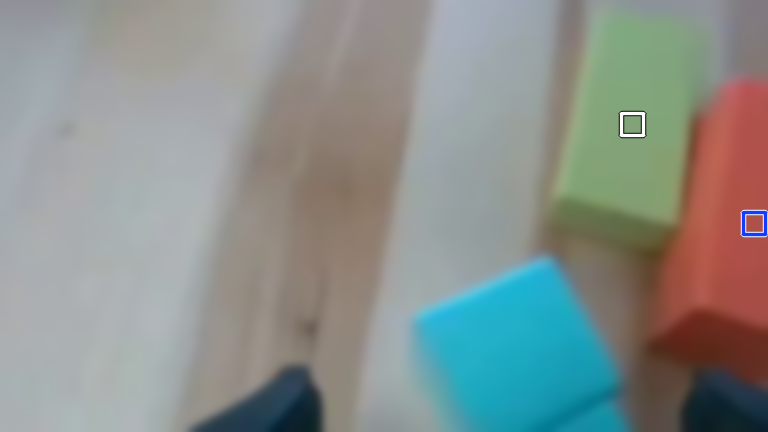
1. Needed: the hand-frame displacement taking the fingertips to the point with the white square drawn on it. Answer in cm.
right 3.8, up 3.9, forward 7.0
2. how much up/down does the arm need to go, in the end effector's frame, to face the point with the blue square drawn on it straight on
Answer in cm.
up 2.1
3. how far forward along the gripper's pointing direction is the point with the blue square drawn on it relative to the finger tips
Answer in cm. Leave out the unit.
3.9
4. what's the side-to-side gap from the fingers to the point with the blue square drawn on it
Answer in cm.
right 5.8
